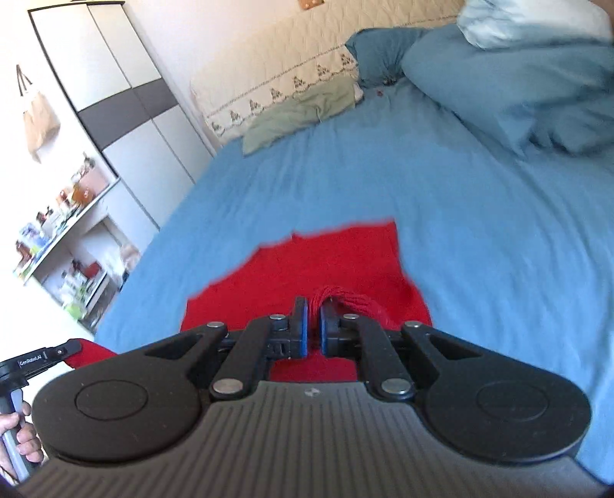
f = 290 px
depth of the surface at (236,25)
(in centimetres) Just the number.
Answer: 132.1
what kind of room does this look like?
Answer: it looks like a bedroom.
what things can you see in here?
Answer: there's a bed with pillows and bedding, a red piece of fabric, a cabinet, a shelf with small items, a hanging bag and a black gripper.
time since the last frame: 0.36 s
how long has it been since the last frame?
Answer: it's been 0.36 s since the last frame.
From the camera's point of view, is the surface at (433,377) or the point at (330,264) farther away?
Answer: point at (330,264)
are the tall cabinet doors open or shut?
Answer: the tall cabinet doors are shut.
Can you tell how far the surface at (256,96) is from the camera, in centimetres? Just the number.
Answer: 150.9
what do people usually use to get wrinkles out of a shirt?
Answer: an iron
How far are the point at (330,264) and the surface at (433,377) from each other, in centimetres? Just the number.
Answer: 42.3
